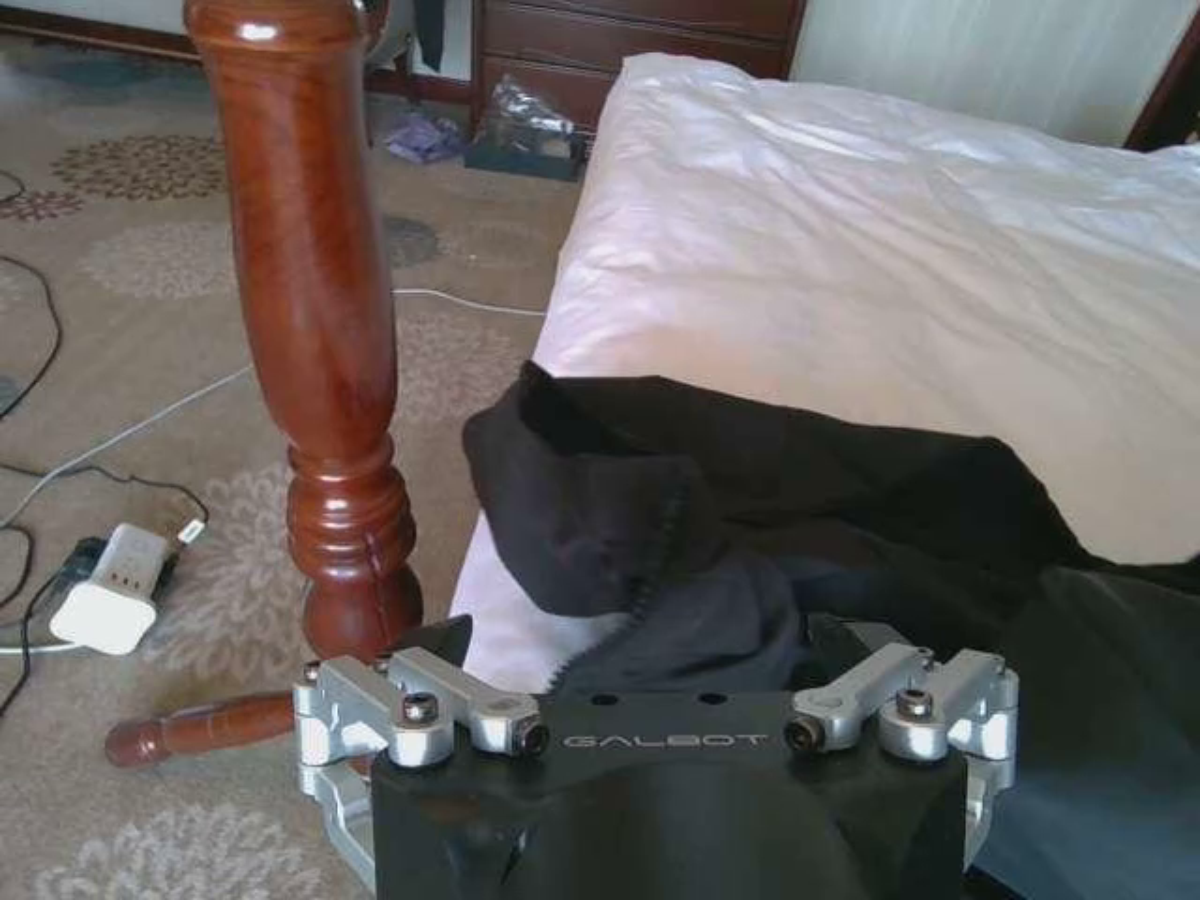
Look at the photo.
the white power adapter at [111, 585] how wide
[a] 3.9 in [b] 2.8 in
a
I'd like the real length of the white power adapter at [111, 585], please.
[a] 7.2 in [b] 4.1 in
a
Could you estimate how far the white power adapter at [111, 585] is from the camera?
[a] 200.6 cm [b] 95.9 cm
b
